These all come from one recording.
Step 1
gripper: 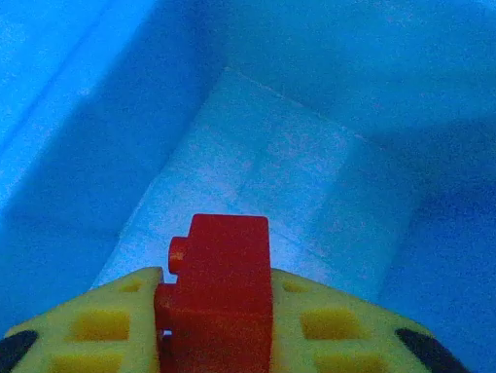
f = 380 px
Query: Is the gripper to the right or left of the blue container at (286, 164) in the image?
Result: Left
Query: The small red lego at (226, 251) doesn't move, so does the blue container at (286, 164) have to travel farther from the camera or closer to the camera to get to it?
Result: Closer
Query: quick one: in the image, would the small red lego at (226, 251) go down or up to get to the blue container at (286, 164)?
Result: Up
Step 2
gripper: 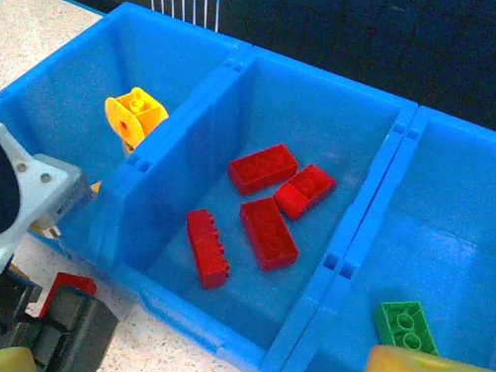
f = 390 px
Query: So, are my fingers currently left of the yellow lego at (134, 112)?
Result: Nope
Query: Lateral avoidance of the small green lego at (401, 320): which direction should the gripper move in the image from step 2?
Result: Left
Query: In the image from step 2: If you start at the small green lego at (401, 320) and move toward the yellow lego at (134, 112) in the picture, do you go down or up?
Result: Up
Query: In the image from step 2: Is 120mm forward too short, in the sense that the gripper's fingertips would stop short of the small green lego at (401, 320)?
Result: Yep
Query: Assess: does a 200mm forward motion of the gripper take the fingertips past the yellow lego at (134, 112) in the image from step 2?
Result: Nope
